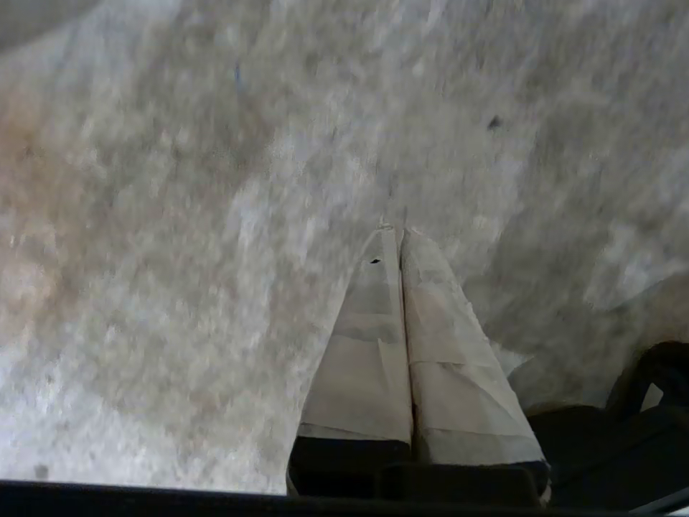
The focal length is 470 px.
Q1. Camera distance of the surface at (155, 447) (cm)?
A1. Its depth is about 56.1 cm.

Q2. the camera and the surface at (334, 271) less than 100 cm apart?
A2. yes

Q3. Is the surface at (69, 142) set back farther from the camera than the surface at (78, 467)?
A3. no

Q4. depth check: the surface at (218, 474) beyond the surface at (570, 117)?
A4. yes

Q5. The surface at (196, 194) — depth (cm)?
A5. Somewhere near 48.1 cm.

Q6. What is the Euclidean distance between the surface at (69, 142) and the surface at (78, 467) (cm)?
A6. My estimate is 39.2 cm.

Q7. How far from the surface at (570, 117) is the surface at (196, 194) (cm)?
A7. Somewhere around 37.6 cm.

